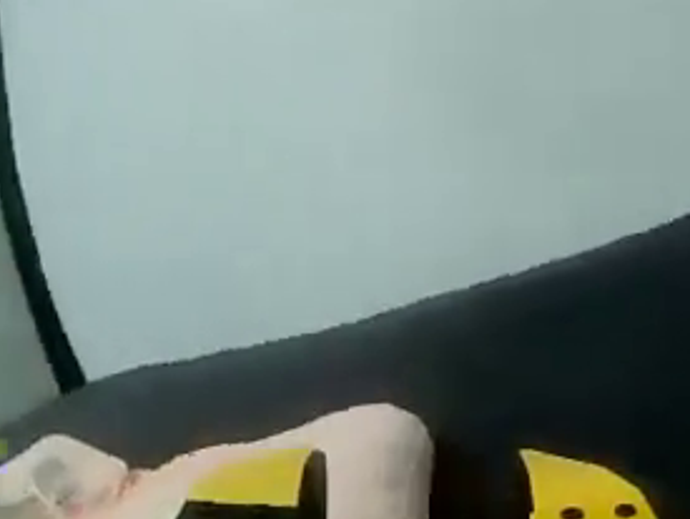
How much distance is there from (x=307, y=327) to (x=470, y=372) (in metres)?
0.40

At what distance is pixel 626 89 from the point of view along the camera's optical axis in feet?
1.55

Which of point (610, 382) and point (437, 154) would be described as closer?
point (610, 382)

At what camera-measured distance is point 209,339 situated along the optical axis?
2.703 feet

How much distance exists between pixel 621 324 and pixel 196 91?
62.7cm

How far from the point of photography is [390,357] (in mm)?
465

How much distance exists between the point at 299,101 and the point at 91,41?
45.5 cm

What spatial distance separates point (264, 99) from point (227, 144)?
8.8 cm

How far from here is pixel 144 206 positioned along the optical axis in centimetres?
81.4

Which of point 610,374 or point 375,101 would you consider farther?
point 375,101

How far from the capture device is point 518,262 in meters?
0.58

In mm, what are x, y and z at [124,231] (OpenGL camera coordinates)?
(-380, 40, -854)

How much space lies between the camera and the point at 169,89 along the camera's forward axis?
2.407ft

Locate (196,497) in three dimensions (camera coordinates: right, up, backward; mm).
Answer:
(-31, -48, -96)

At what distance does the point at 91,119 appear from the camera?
831 mm

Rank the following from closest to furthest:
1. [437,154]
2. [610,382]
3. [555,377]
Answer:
[610,382], [555,377], [437,154]

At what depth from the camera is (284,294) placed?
73.2 centimetres

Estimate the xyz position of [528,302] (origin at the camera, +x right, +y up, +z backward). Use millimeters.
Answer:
(162, -40, -452)

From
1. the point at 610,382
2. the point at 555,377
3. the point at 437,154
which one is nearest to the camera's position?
the point at 610,382

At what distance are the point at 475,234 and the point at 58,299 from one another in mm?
879

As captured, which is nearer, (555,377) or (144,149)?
(555,377)

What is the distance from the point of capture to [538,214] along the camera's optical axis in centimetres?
55.3

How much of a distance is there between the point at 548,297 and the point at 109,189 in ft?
2.38
